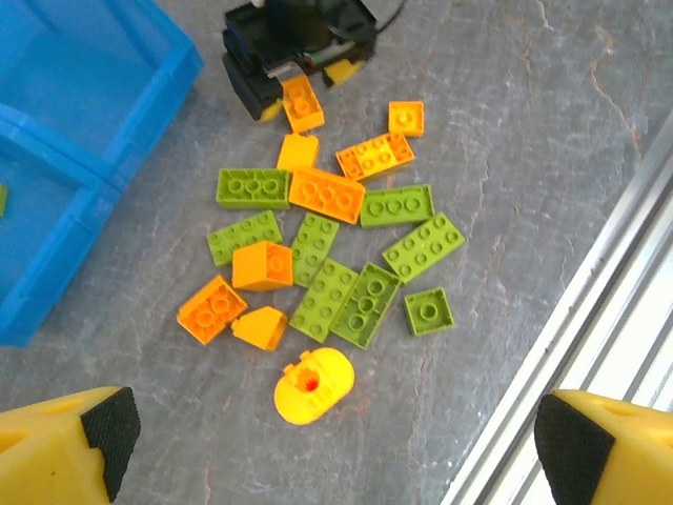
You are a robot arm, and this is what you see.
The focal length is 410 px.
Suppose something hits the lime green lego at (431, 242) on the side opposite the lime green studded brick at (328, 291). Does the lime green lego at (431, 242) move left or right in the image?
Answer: left
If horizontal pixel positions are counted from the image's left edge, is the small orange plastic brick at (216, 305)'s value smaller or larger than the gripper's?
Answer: smaller
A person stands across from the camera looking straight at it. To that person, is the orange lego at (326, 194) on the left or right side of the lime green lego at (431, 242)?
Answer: right
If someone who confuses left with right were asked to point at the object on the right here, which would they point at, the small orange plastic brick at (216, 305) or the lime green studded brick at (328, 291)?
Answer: the small orange plastic brick
